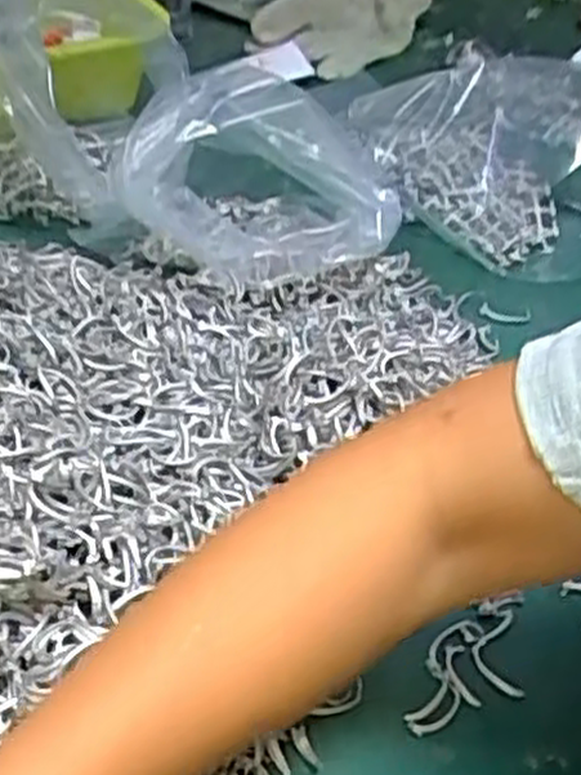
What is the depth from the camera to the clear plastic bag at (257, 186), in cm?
58.3
